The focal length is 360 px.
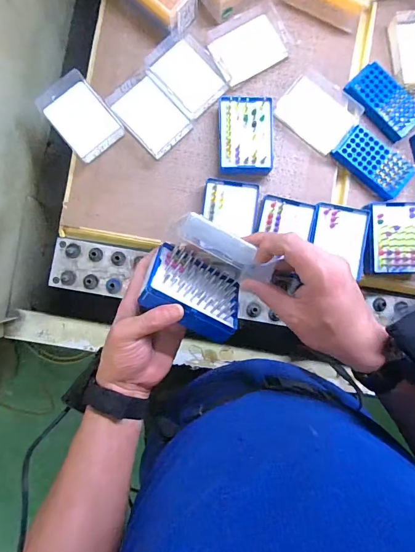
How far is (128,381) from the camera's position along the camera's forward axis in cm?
37.5

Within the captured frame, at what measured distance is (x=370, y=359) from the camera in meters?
0.319

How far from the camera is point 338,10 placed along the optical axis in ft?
1.732

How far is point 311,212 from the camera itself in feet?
1.710

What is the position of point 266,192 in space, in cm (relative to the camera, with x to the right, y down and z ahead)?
(9.1, -12.9, 54.8)

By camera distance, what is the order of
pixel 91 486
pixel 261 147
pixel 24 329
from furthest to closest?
pixel 24 329
pixel 261 147
pixel 91 486

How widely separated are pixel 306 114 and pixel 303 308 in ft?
1.187

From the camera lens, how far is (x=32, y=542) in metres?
0.323

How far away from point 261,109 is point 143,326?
1.203ft

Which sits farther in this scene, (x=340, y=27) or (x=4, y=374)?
(x=4, y=374)

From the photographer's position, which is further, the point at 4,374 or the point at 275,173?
the point at 4,374

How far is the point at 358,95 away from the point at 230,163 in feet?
0.722

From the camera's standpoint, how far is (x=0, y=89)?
48.3 cm

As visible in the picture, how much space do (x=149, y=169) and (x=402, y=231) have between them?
1.256 ft

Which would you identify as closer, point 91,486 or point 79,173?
point 91,486

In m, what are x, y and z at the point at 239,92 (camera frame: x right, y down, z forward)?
(0.049, -0.283, 0.546)

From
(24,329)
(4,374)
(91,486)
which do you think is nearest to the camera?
(91,486)

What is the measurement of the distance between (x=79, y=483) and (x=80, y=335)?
30.5cm

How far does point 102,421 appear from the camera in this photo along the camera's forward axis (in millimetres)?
367

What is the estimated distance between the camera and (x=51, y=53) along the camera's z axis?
0.594 meters

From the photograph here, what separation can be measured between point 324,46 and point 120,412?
0.598 m

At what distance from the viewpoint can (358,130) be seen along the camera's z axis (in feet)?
1.736

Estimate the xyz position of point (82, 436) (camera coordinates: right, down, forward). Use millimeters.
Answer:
(-128, 164, 363)
